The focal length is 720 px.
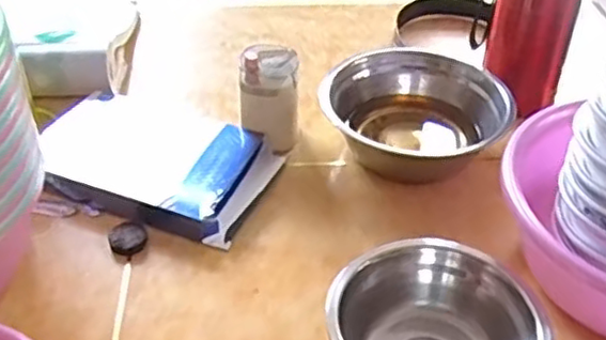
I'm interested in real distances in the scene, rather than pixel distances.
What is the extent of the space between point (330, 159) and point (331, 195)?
0.214 ft

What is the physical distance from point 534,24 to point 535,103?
0.294 feet

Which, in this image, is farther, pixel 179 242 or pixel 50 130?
pixel 50 130

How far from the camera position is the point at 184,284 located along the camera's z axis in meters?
0.54

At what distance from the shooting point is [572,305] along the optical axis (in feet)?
1.69

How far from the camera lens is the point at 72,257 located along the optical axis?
565mm

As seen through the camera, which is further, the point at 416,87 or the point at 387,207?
the point at 416,87

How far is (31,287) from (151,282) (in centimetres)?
9.2

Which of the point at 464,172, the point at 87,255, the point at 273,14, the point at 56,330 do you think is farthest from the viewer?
the point at 273,14

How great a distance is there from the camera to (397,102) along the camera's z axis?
2.248 ft

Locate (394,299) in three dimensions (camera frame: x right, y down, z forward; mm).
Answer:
(60, 85, 469)

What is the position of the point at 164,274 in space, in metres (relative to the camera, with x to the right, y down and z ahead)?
(-0.106, 0.079, 0.546)

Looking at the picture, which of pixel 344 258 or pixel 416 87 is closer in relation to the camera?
pixel 344 258

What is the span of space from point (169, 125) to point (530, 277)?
38.4 cm

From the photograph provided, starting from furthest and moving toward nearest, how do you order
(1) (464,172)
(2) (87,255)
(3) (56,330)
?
(1) (464,172) → (2) (87,255) → (3) (56,330)

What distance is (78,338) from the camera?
502mm

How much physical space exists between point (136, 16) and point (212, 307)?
1.550 ft

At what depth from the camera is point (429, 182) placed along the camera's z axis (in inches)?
24.89

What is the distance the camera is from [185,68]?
0.80m

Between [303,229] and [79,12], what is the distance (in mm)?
449

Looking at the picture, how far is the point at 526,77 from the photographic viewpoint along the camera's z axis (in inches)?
28.00

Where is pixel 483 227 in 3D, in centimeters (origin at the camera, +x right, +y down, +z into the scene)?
(14.5, 4.6, 57.7)

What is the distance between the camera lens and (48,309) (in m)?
0.52
